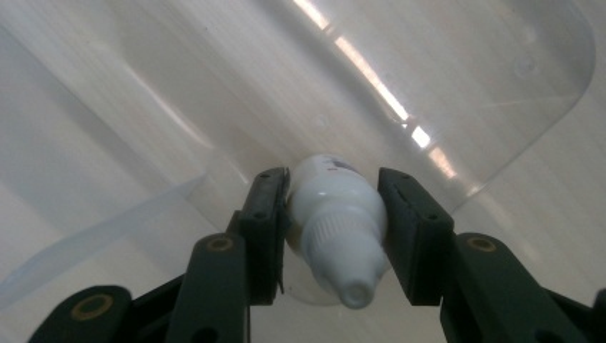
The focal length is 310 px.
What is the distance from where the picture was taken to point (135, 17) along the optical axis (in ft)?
0.43

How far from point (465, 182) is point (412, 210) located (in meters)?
0.08

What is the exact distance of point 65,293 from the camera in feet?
0.52

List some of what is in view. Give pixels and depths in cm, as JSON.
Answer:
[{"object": "small white bottle", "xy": [336, 229], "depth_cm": 6.9}]

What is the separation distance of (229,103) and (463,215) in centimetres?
12.0

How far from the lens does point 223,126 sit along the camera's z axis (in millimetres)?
140

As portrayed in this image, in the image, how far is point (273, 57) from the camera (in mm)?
134

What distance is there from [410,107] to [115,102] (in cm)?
13.2

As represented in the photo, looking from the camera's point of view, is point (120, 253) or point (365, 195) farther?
point (120, 253)

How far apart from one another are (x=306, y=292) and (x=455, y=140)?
10.1cm

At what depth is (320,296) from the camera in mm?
156

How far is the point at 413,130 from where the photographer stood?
0.456 feet

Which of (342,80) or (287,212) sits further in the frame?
(342,80)

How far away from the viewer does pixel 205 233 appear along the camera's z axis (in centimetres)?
15.0

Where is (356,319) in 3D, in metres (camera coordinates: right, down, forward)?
(0.028, 0.076, 0.158)

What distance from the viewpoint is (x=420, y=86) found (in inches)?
5.33

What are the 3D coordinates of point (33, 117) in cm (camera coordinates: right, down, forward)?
(-12.2, -2.4, 14.0)

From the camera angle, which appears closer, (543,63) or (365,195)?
(365,195)
